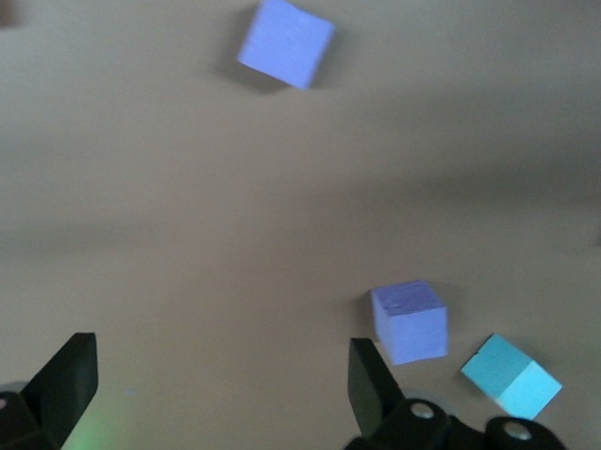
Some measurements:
Need the closer of the teal block near x=510, y=378 and the purple cube near x=287, y=41 to the camera.
Answer:
The purple cube, by the look of it.
Quick check: the purple cube near x=287, y=41 wider than 2 inches? True or false?
Answer:
true
How far is the purple block near x=410, y=313 from where the picture was taken, in inches? Roughly is fine.
Answer:
Its depth is about 17 inches.
